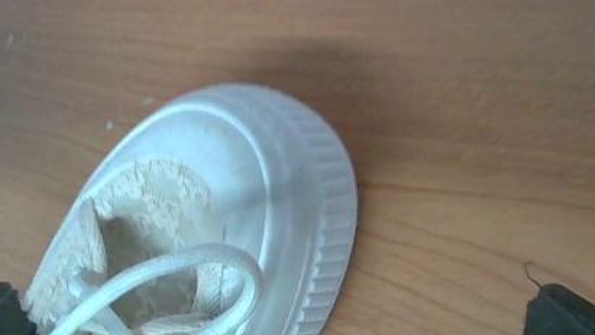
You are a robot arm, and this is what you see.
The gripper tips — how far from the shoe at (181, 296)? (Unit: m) 0.088 m.
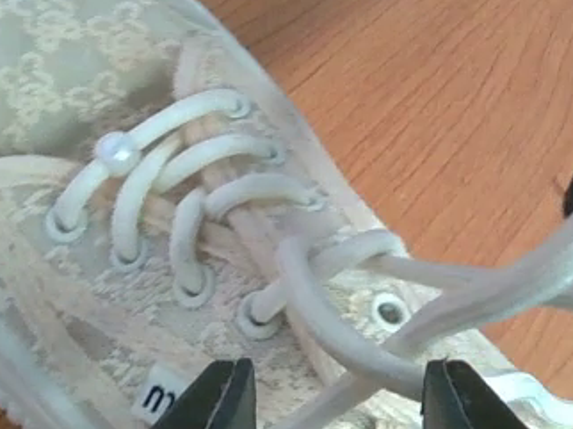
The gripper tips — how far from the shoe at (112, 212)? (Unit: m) 0.082 m.
